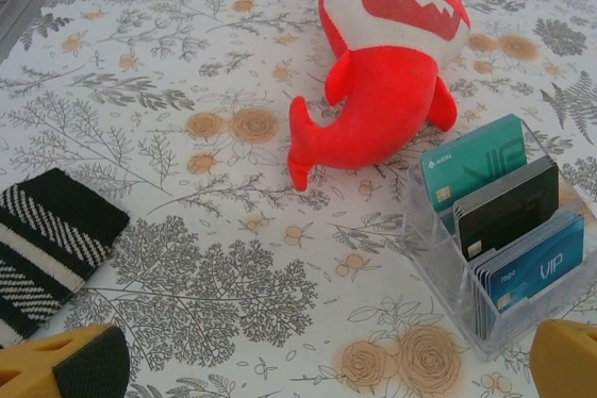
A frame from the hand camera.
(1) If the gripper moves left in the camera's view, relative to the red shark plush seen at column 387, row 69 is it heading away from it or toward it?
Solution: away from it
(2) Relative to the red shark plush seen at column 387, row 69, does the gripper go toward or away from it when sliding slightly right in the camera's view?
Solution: toward
